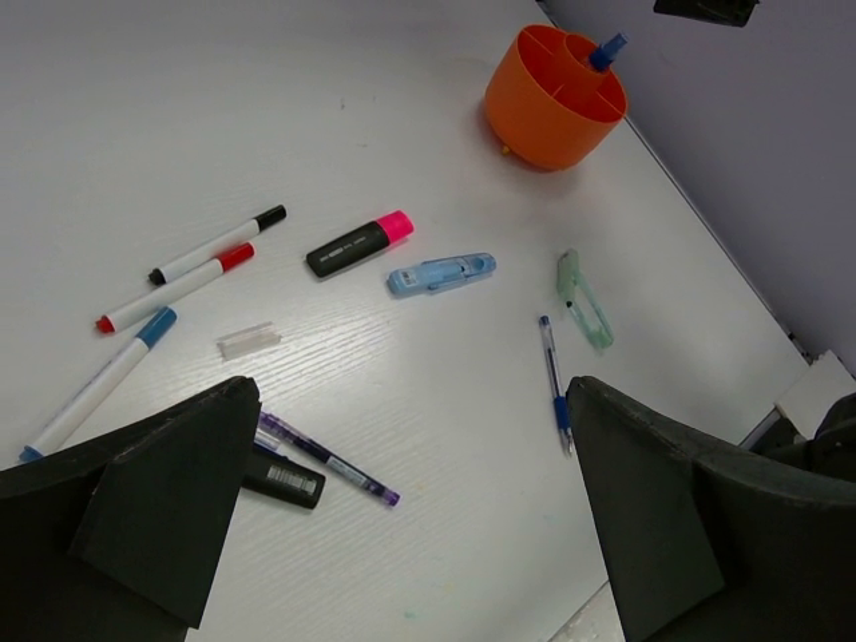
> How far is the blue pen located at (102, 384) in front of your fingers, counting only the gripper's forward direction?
9 centimetres in the pointing direction.
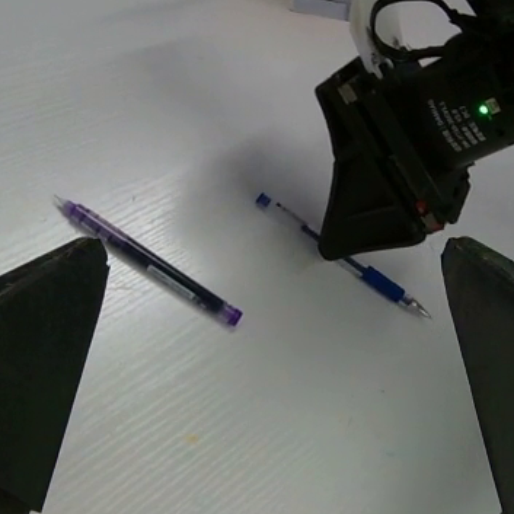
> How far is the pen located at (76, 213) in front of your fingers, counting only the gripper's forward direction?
10 centimetres in the pointing direction.
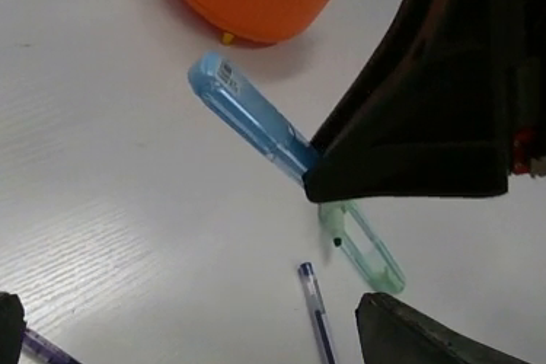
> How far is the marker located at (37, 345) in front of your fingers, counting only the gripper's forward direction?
6 centimetres in the pointing direction.
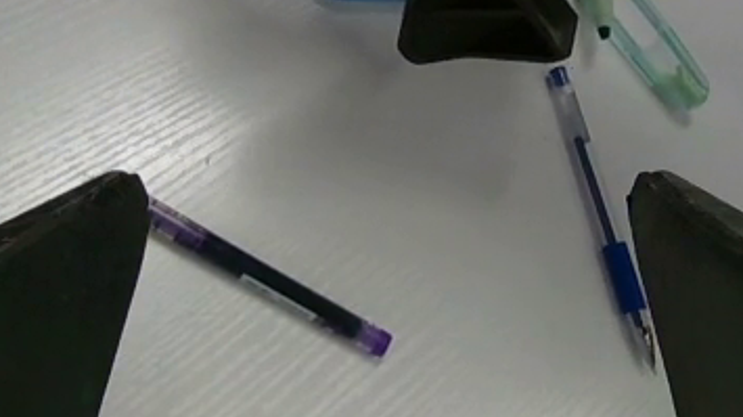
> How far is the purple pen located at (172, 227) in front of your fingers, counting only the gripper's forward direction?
6 centimetres in the pointing direction.
